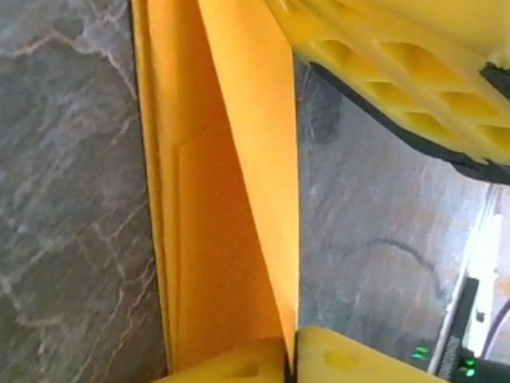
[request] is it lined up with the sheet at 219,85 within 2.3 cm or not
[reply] no
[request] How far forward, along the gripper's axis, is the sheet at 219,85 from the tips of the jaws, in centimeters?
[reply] 0.7
